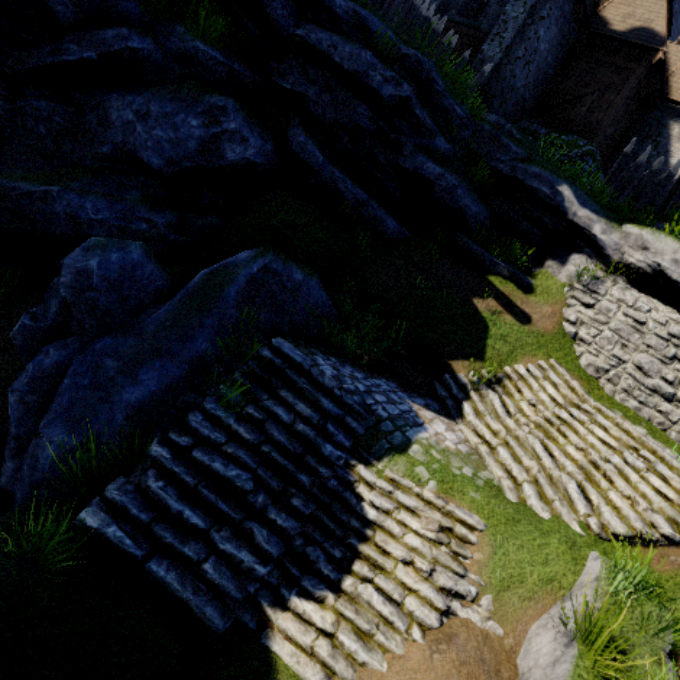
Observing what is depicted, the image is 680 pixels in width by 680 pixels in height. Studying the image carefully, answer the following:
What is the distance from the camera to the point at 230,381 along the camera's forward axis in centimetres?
784

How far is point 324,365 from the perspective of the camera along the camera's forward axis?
8.55 m

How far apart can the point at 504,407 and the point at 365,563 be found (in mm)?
5348

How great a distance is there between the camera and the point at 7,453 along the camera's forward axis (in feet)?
23.5

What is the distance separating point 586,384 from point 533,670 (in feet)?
26.5

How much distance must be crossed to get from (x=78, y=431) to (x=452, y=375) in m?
7.72

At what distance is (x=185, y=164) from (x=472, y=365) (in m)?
7.90

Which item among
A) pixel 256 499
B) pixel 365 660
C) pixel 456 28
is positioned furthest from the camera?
pixel 456 28

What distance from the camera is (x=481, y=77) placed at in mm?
15087

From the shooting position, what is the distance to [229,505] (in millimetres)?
6228

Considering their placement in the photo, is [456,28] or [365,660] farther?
[456,28]

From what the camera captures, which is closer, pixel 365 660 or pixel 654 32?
pixel 365 660

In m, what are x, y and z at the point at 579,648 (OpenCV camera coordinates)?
(2.74, 3.53, 5.05)

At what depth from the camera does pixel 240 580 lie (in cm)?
584

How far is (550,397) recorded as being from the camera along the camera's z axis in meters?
10.6

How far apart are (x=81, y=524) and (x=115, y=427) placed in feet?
4.71

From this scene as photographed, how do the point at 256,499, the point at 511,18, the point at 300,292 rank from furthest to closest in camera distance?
the point at 511,18 → the point at 300,292 → the point at 256,499

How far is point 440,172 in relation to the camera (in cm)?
1162

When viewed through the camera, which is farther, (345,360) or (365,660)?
(345,360)

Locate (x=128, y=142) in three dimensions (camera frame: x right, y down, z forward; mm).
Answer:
(-4281, -4003, 9814)

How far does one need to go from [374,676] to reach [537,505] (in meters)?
3.59

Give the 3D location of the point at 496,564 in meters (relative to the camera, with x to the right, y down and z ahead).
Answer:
(2.15, 3.08, 6.13)

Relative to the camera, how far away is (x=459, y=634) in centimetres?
558
